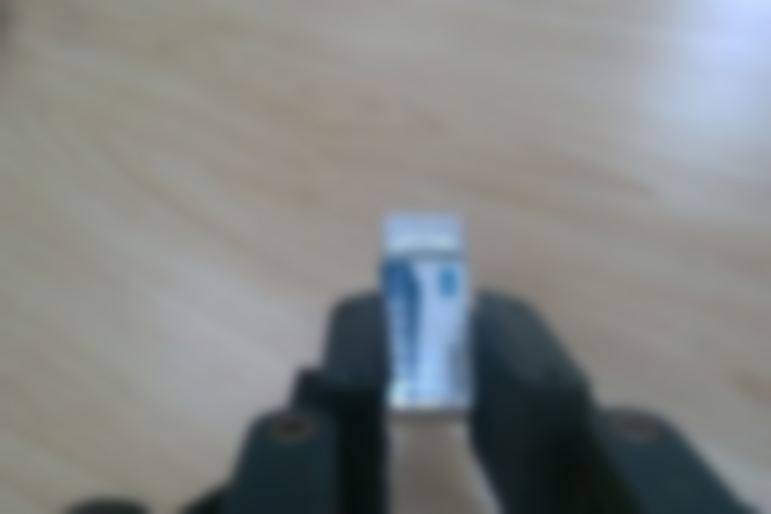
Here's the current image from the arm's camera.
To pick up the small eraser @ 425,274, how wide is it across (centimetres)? Best guess: 1.3 cm.
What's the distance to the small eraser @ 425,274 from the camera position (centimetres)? Around 9.6 cm.
